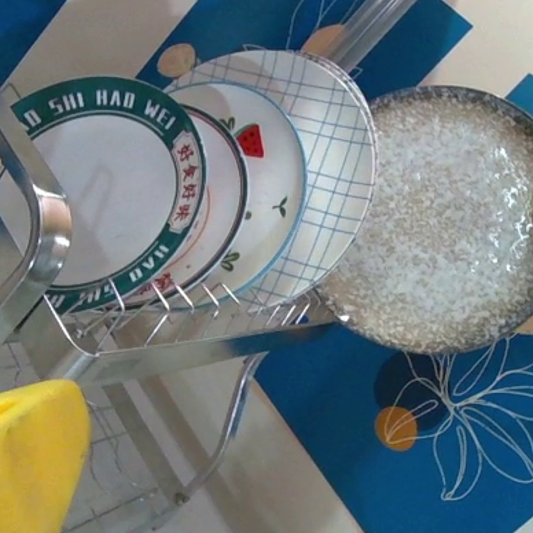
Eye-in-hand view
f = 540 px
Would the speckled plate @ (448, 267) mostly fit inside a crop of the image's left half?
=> no
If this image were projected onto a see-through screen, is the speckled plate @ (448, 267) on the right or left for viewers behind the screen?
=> left
